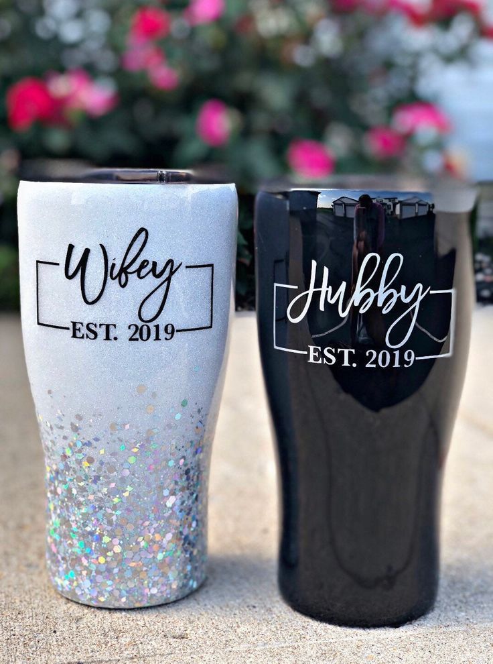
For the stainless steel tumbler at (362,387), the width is 8.6 centimetres.
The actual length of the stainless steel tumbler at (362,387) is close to 19.4 centimetres.
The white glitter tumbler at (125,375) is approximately 8.8 centimetres in width.
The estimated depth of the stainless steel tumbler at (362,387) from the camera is 59.0 centimetres.
